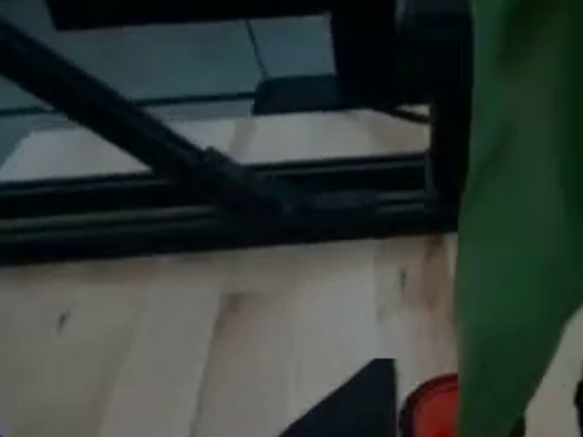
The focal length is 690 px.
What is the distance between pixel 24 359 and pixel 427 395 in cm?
27.2

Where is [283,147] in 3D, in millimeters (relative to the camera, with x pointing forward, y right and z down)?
(546, -4, -54)

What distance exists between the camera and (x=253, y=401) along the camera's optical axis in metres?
0.35

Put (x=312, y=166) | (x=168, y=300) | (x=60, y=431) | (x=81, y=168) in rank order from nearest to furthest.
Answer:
(x=60, y=431)
(x=168, y=300)
(x=312, y=166)
(x=81, y=168)

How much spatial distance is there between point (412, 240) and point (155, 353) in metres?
0.17

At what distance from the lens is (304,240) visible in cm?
44.8

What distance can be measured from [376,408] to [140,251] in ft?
1.29

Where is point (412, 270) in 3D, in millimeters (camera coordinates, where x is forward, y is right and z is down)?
(411, 74, 31)

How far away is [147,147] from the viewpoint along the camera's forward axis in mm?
419

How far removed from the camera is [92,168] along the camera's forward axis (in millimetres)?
555

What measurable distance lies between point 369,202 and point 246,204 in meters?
0.08

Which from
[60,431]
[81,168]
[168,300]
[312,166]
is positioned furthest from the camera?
[81,168]

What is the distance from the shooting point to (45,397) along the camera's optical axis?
374mm

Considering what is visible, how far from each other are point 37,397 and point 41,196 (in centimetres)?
16.5

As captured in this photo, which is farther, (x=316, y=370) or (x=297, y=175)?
(x=297, y=175)

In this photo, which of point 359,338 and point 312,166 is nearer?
point 359,338

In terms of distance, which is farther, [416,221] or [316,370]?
[416,221]

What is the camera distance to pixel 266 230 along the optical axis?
451 millimetres

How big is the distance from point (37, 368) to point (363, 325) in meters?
0.17

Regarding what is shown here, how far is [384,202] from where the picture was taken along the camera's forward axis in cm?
44.6

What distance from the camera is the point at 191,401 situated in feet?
1.16

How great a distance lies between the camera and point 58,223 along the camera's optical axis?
0.48 m

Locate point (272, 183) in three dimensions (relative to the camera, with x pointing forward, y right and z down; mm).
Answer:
(453, -10, -22)
